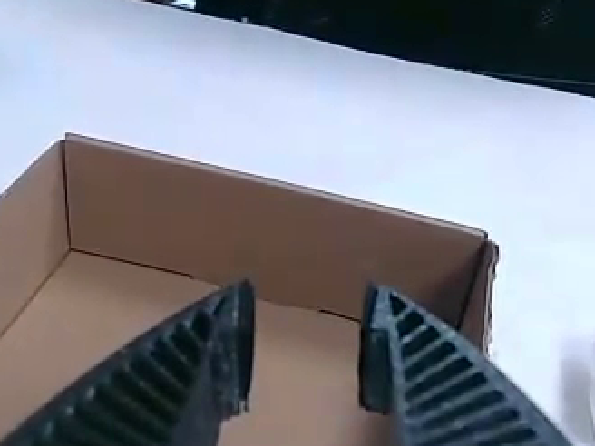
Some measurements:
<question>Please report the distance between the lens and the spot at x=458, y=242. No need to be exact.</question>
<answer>Around 30 cm</answer>
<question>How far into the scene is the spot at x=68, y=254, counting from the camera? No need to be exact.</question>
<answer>Around 33 cm</answer>
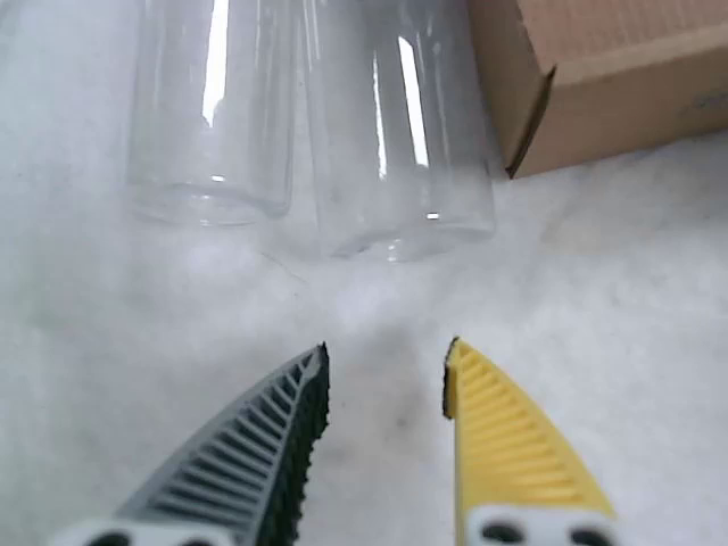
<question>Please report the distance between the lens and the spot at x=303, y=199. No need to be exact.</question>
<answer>Around 20 cm</answer>
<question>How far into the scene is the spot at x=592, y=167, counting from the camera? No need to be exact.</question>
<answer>Around 19 cm</answer>
